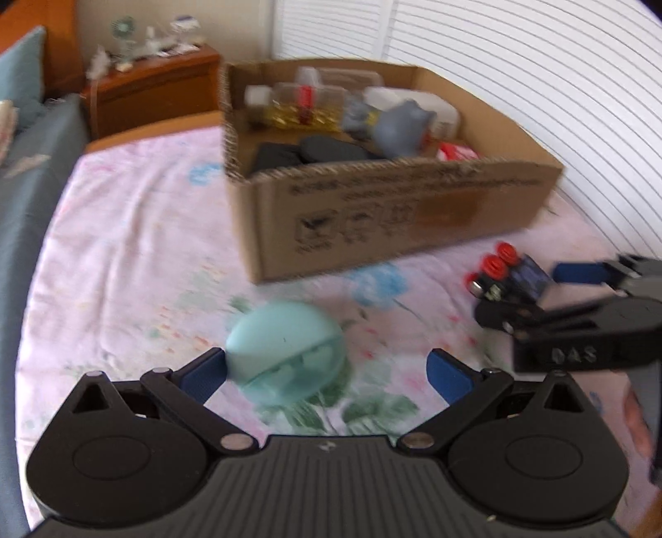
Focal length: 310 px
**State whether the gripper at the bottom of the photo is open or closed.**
It is open.

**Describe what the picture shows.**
A black gripper with blue fingertips faces a rounded mint-green object on a floral cloth, with a cardboard box of items behind it, another gripper at the right, and a bed and wooden nightstand in the background.

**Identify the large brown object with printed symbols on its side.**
It is an open cardboard box holding assorted items.

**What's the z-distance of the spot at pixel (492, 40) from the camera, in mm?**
about 367 millimetres

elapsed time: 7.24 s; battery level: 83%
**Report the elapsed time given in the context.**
The elapsed time is 7.24 s.

